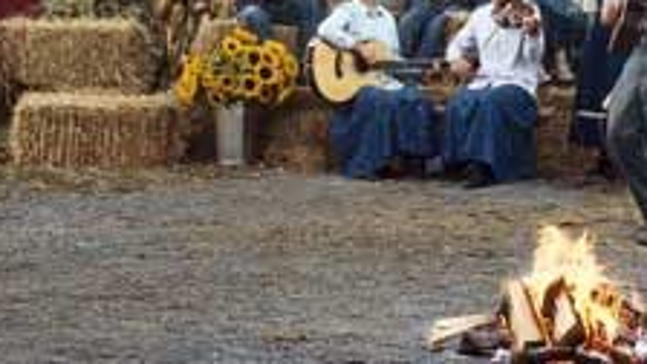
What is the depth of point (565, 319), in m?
7.105
